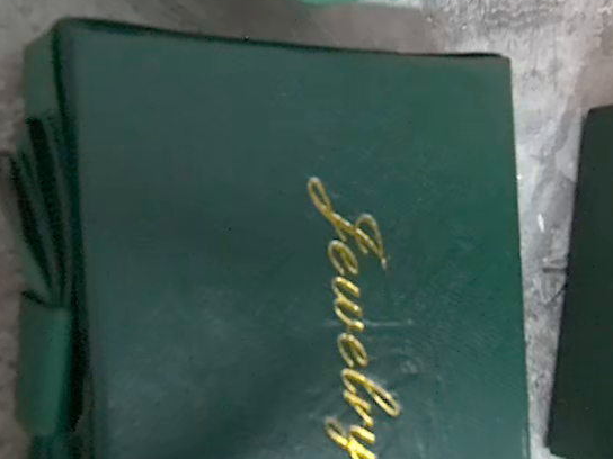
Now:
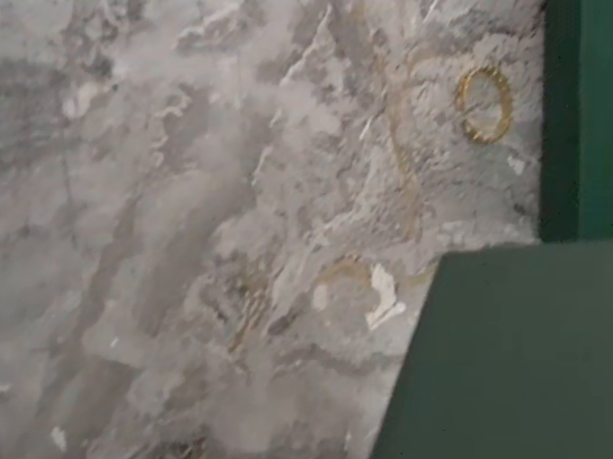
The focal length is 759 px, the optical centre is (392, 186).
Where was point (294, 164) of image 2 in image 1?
out of view
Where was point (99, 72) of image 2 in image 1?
out of view
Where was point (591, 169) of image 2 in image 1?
out of view
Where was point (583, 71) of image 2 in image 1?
out of view
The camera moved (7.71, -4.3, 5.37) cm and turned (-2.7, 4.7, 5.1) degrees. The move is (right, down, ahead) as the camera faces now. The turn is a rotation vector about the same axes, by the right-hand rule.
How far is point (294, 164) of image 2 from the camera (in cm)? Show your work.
Match in image 1: out of view, so can't triangulate
Depth ≈ 16.3 cm
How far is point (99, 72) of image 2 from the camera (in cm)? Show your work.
Match in image 1: out of view, so can't triangulate
Depth ≈ 13.6 cm
